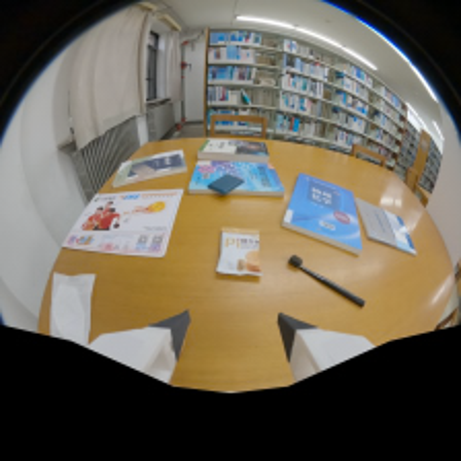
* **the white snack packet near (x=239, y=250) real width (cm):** 6.7
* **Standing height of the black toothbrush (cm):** 1.6
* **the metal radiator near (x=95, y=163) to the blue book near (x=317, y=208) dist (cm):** 168.8
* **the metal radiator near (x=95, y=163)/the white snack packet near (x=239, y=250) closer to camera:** white snack packet
